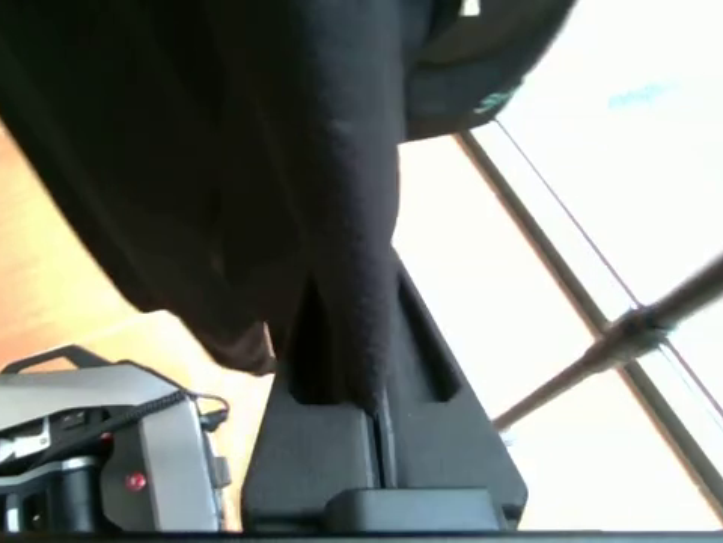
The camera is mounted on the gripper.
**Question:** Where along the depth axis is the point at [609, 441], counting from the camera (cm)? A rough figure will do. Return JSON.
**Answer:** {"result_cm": 111}

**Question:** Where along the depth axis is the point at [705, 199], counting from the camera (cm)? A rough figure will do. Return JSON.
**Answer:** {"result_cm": 107}

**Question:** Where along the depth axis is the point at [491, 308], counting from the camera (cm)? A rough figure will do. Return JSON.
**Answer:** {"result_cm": 123}

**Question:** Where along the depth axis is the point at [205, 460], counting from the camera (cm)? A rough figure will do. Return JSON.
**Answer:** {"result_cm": 84}

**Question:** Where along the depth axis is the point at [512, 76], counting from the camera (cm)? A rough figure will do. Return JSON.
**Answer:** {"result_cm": 65}

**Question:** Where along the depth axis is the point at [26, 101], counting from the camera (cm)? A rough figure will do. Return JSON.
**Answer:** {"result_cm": 24}

